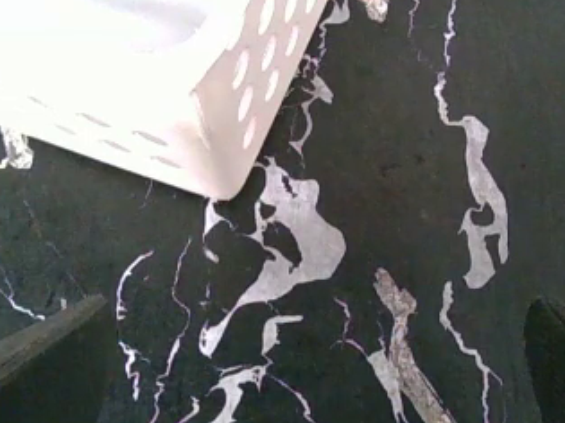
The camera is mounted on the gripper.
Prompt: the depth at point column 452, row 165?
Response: It's roughly 20.1 centimetres from the lens.

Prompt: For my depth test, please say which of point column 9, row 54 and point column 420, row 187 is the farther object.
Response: Point column 420, row 187, it's more distant.

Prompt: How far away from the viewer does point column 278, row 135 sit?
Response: About 20.9 centimetres from the camera.

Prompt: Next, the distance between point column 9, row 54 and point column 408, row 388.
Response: About 12.1 centimetres.

